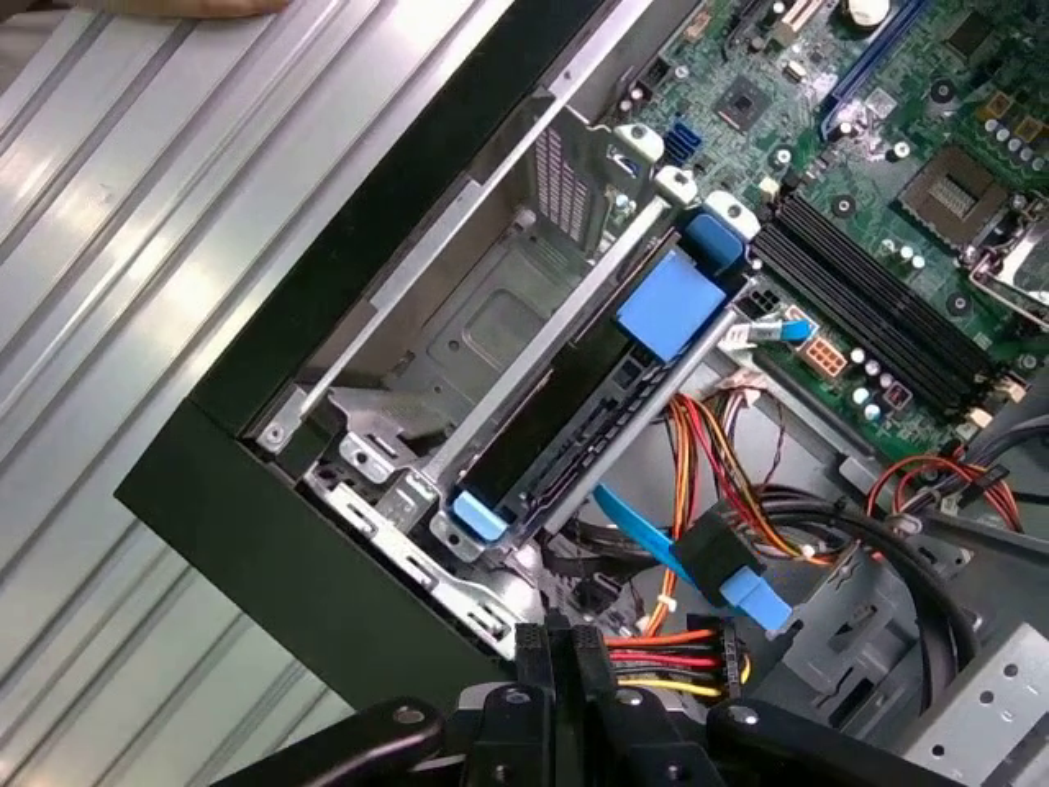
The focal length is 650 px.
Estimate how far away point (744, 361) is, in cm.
33.6
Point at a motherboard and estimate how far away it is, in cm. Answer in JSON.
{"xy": [876, 127], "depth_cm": 32.1}
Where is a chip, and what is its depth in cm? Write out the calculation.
Pixel: (953, 195)
Endpoints: (921, 168), (985, 222)
Apparent size = √((985 - 921)² + (222 - 168)²) = 84 px
Actual size ≈ 4.1 cm
Distance = focal length · actual size / apparent size = 650 · 4.1 / 84 = 31.7 cm
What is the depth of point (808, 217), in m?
0.318
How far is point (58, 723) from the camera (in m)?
0.362
